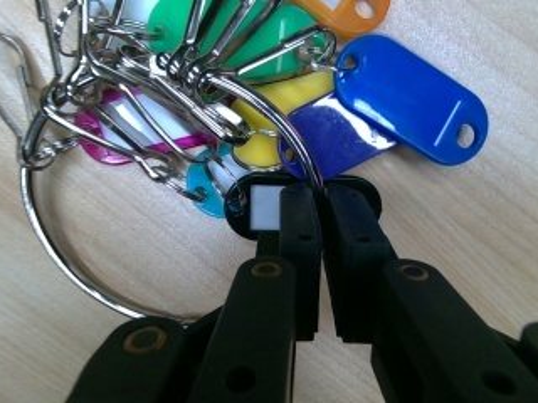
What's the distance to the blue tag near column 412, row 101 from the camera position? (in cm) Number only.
10.1
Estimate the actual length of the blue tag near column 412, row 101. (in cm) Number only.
4.8
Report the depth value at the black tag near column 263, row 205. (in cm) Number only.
9.2
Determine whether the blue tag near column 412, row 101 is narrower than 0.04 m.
Yes
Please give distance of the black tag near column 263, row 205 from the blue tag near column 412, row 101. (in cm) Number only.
5.1
